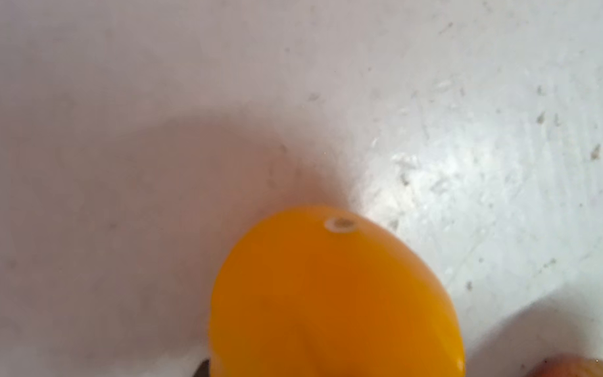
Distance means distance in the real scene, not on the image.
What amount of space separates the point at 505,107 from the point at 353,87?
39 mm

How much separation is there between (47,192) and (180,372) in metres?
0.052

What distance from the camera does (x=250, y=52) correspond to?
0.089 meters

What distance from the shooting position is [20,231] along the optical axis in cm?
9.5

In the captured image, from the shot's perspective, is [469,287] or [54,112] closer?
[54,112]

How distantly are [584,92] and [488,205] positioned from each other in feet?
0.116

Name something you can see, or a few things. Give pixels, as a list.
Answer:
- yellow fruit [330,315]

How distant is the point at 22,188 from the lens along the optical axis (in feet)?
0.301

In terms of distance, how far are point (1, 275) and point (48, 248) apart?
11 millimetres

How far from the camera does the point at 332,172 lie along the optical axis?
10.2 centimetres

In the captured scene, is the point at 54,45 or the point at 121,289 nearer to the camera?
the point at 54,45

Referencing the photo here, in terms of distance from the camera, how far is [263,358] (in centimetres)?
7.4

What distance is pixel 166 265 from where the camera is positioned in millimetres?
104

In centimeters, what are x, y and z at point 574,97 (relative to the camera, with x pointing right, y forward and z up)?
(6.8, 10.7, 2.2)

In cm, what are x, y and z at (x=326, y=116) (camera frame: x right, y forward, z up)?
(0.6, 9.7, 1.5)

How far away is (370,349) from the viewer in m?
0.070

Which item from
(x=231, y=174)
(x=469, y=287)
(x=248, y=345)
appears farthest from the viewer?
(x=469, y=287)

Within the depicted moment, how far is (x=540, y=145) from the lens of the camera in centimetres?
11.0
